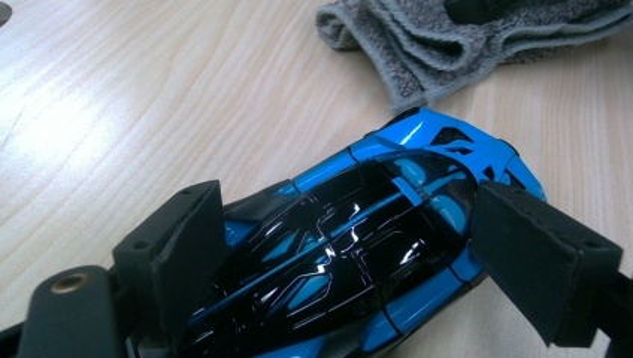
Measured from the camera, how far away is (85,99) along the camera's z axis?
6.77 inches

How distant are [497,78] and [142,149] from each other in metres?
0.193

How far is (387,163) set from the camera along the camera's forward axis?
117 millimetres

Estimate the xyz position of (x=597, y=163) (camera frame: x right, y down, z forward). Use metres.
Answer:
(0.132, -0.008, 0.151)

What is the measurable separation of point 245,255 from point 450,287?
2.43 inches

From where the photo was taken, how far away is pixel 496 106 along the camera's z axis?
0.171m

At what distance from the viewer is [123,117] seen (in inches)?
6.51

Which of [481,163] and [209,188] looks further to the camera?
[481,163]

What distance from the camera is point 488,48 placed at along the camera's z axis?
176 mm

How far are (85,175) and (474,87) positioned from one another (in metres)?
0.201

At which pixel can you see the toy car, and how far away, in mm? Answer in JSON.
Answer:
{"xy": [359, 252], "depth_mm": 94}

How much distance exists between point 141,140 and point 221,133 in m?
0.039

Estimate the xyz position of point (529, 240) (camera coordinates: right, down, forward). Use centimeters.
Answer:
(4.7, 1.4, 7.1)

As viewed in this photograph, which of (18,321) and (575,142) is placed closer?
(18,321)

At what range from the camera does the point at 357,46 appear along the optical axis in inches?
7.70

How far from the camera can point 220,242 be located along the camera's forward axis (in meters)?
0.085

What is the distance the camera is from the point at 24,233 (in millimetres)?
131

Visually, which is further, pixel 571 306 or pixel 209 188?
pixel 209 188
